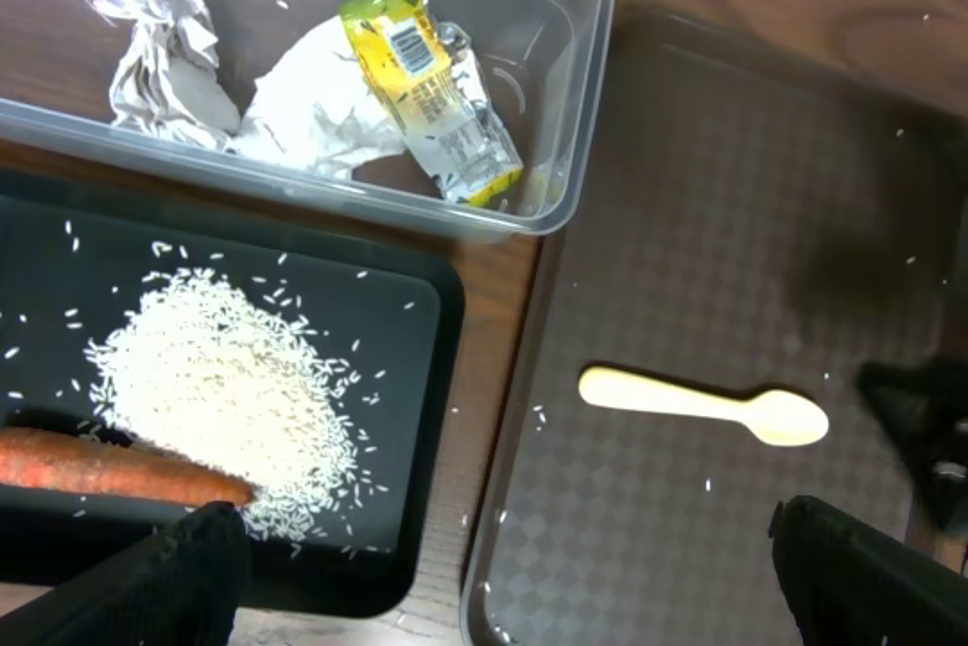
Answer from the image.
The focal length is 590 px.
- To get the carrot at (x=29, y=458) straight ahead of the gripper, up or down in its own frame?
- Down
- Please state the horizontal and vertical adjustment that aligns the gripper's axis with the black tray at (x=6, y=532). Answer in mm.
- Left: 256 millimetres, then down: 154 millimetres
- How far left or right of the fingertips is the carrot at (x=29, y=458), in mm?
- Left: 232 millimetres
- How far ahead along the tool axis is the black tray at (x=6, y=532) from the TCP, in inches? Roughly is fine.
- Roughly 6 inches
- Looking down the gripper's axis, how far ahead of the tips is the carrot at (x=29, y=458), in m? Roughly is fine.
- Roughly 0.15 metres
